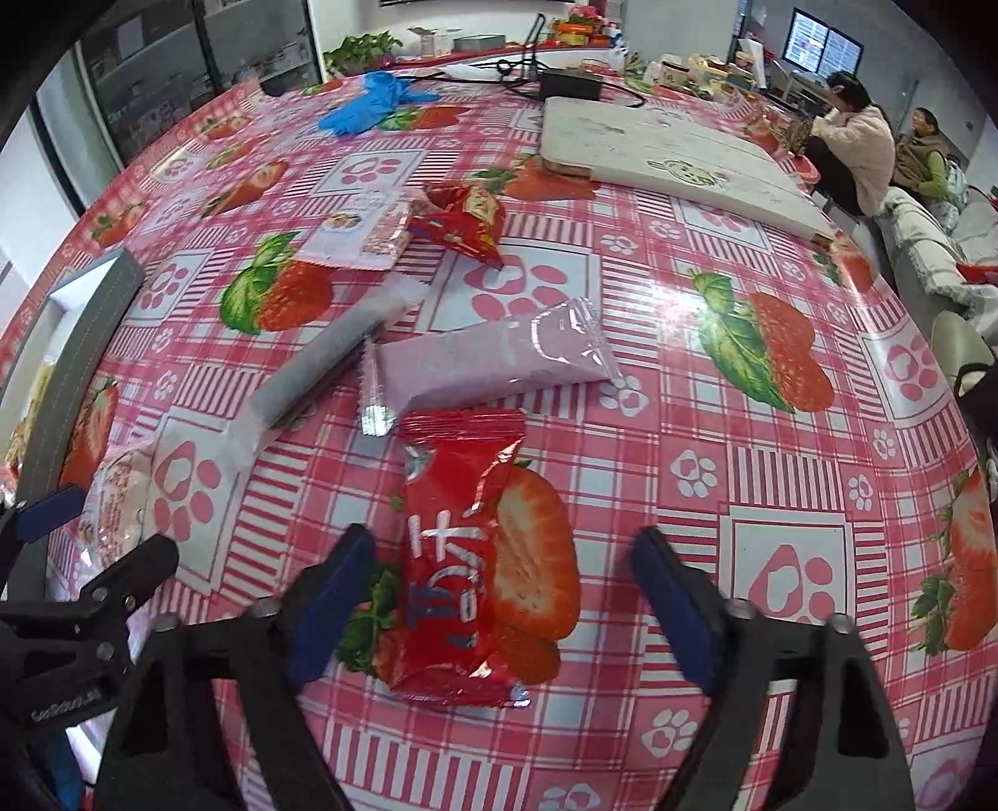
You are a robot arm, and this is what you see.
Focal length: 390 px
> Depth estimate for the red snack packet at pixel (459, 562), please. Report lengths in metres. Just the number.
0.095
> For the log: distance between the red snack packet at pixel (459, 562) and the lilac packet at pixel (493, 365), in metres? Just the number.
0.067
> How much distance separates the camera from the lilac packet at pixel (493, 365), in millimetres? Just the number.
130
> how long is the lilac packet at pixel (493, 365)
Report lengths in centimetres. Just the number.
8.7
